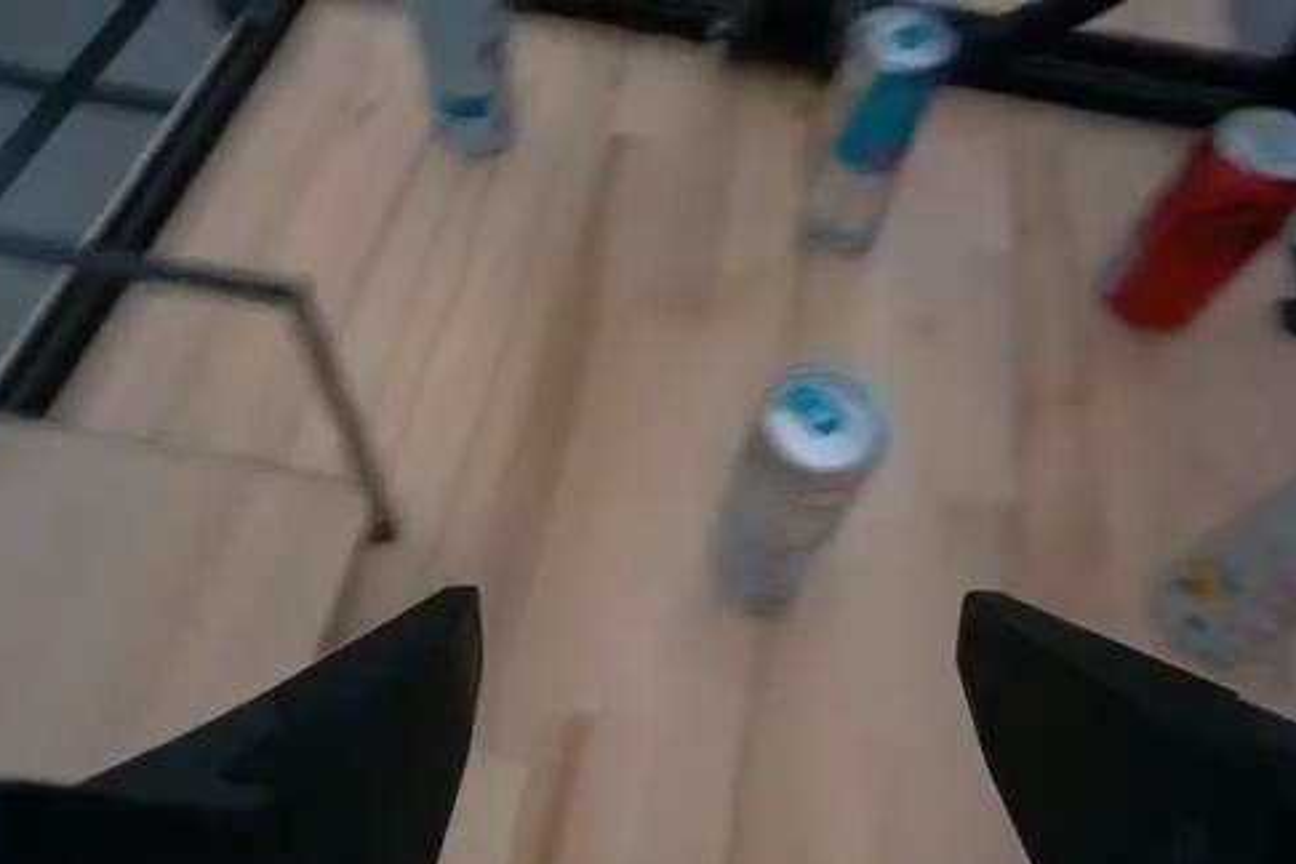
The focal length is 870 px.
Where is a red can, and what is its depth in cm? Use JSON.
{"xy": [1230, 198], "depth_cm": 46.1}
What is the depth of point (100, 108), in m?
1.788
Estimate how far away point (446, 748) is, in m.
0.089
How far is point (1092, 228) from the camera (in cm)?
59.0
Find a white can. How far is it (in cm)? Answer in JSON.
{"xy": [454, 70], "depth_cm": 51.8}
